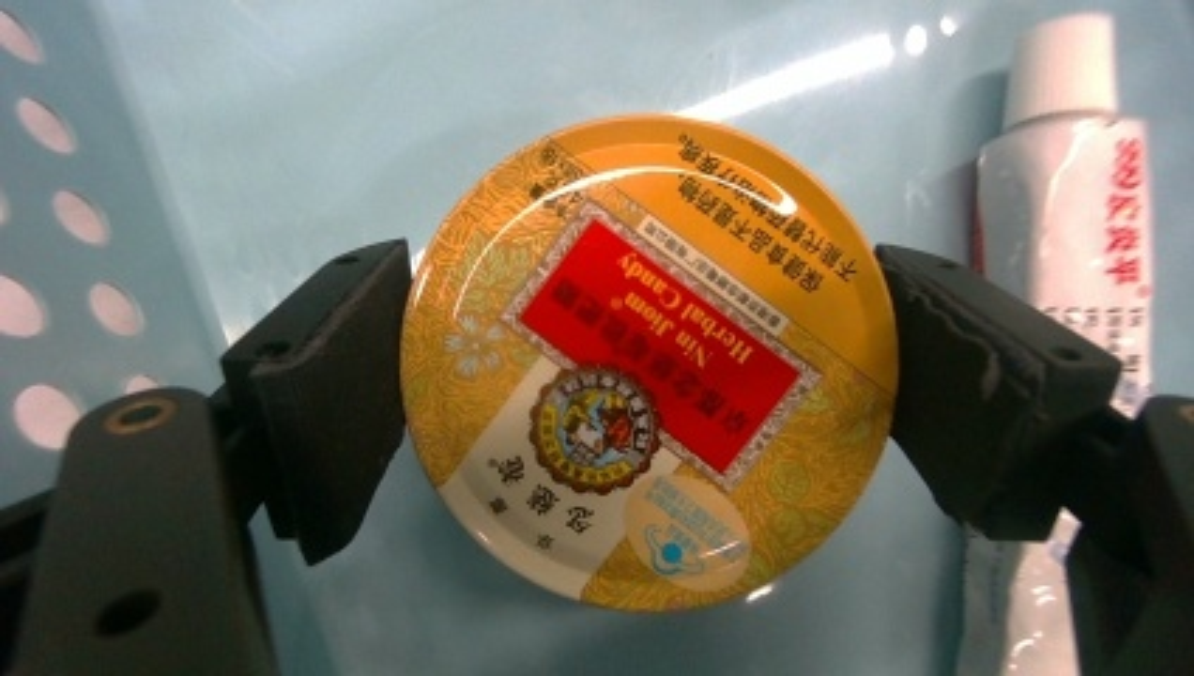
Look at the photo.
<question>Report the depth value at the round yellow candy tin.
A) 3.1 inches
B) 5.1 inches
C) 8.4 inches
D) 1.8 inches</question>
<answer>A)</answer>
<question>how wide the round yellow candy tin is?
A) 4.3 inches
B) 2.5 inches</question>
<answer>B)</answer>
